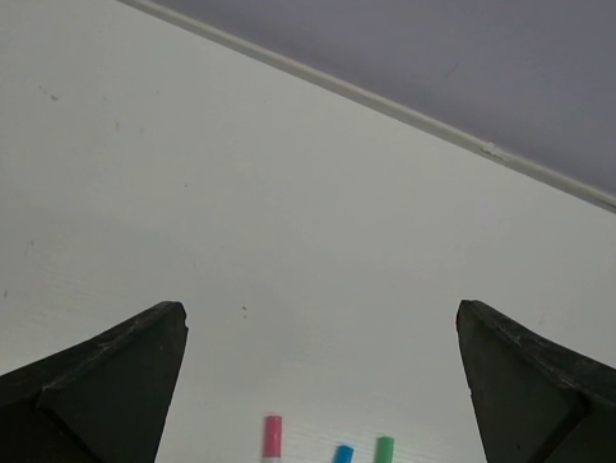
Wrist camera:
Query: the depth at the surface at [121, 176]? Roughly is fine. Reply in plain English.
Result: Along the camera's viewing axis, the surface at [121, 176] is 43 centimeters out.
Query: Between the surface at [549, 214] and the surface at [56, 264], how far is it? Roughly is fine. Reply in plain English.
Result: distance from the surface at [56, 264] to the surface at [549, 214] is roughly 53 centimeters
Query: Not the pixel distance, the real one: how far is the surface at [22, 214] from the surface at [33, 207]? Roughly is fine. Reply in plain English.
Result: The direct distance between the surface at [22, 214] and the surface at [33, 207] works out to 1 centimeter.
